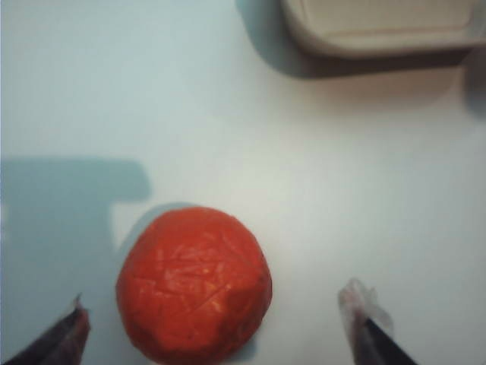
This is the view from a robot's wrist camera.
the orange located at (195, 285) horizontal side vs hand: left
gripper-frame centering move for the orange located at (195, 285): left: 1 centimeter, down: 2 centimeters
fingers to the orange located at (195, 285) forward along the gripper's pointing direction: 3 centimeters
